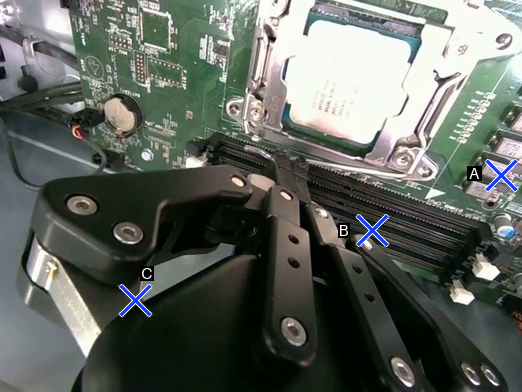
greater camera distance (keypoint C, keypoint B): Keypoint B
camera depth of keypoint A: 12.9 centimeters
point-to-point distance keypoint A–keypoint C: 14.2 centimeters
